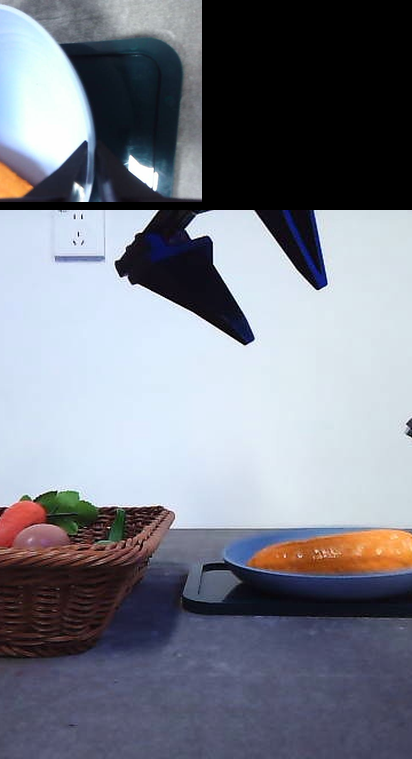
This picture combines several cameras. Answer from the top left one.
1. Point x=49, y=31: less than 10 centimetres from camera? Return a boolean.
false
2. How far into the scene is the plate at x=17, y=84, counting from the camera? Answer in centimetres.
15 centimetres
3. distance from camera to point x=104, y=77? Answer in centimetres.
15 centimetres
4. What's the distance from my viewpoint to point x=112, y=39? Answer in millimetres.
144 millimetres
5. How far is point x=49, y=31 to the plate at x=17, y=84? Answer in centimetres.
6 centimetres
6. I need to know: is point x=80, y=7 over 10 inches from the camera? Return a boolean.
false
